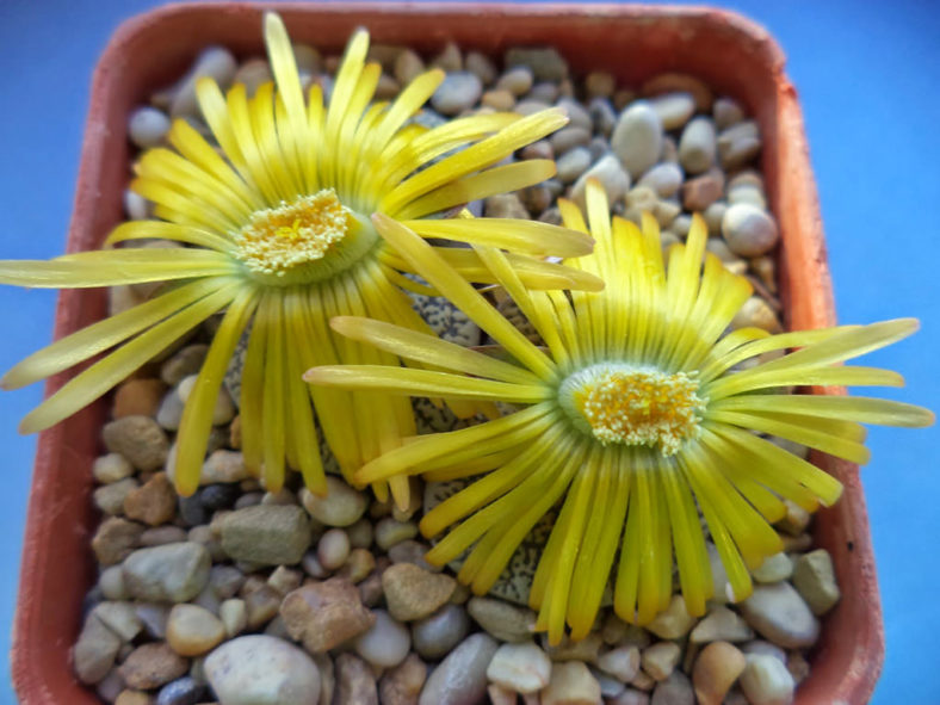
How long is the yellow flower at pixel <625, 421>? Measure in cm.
4.1

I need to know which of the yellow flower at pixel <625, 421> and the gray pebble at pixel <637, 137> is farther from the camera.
gray pebble

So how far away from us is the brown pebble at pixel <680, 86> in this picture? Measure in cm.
10.4

